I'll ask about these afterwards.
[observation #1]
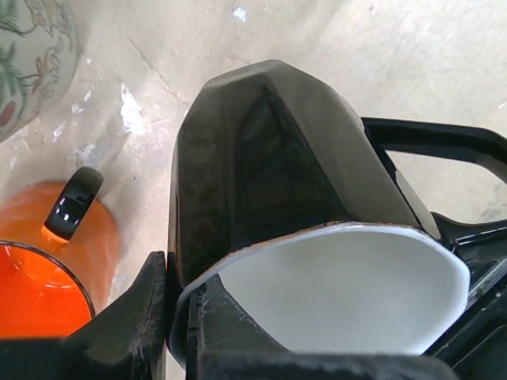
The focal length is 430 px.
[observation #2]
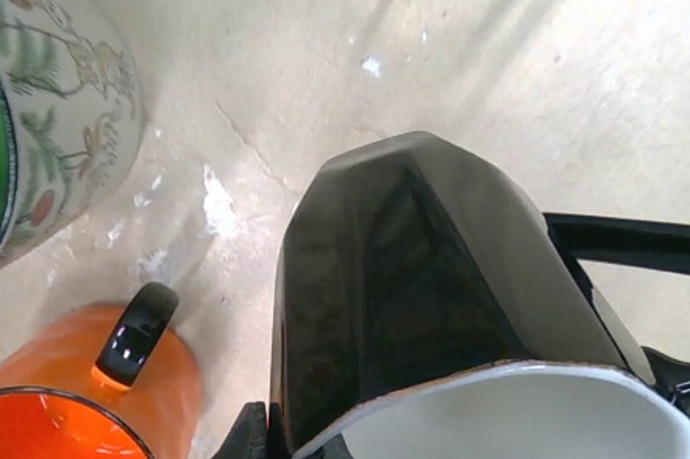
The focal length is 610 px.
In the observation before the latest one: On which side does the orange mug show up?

left

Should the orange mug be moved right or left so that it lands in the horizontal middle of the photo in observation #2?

right

